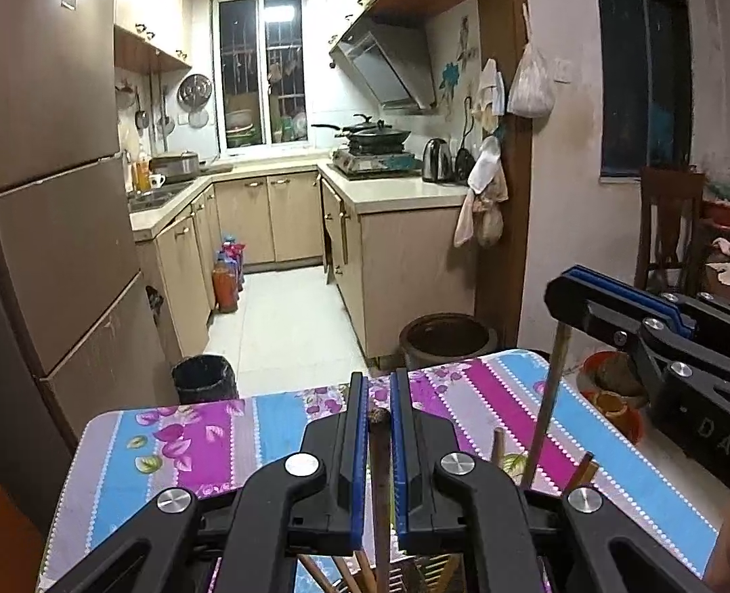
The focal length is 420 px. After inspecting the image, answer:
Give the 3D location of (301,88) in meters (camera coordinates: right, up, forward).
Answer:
(-0.539, 1.725, 3.146)

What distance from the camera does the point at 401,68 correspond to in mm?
1917

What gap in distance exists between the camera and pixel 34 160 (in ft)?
1.872

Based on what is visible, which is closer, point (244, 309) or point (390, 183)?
point (390, 183)

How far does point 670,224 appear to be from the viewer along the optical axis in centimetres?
153.2

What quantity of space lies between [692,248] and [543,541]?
2097 millimetres

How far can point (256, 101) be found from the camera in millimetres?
3099

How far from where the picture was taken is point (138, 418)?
22.37 inches

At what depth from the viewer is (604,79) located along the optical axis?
51.74 inches

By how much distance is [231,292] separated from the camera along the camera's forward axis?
255.3cm

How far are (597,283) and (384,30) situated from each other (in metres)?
2.153

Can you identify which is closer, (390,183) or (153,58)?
(390,183)

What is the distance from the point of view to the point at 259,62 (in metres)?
2.962

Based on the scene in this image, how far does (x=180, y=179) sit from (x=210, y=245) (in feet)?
1.836

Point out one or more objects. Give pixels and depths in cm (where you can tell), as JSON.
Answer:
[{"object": "dark chopstick", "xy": [378, 489]}, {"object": "loose chopsticks", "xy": [353, 590], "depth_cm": 22.5}]

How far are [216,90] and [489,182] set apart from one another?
2.568 meters

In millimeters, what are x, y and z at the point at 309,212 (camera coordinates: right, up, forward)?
(-409, 611, 2987)

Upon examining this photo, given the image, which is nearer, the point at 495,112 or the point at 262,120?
the point at 495,112
